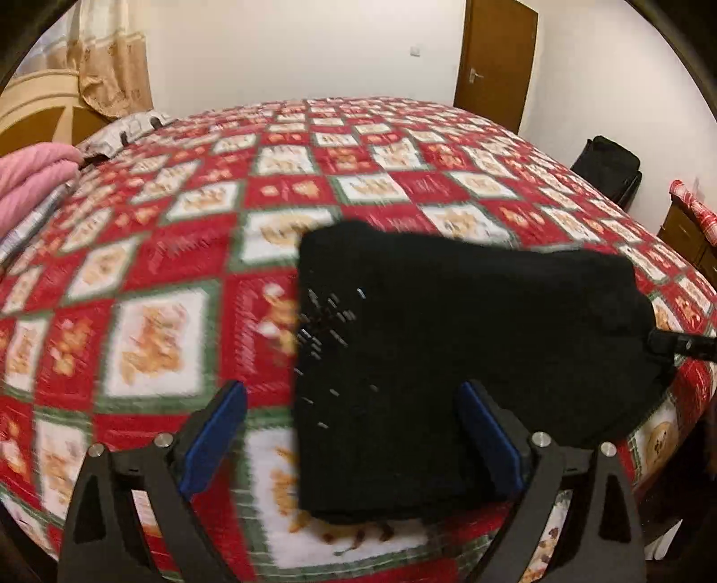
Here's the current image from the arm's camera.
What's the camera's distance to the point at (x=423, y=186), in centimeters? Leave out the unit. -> 31.2
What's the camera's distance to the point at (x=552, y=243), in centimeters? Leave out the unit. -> 23.2
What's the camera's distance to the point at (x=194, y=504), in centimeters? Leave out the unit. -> 9.1
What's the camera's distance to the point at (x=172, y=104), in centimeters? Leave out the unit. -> 123.2
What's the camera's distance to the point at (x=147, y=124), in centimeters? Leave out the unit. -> 71.1
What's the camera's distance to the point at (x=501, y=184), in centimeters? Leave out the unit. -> 34.2
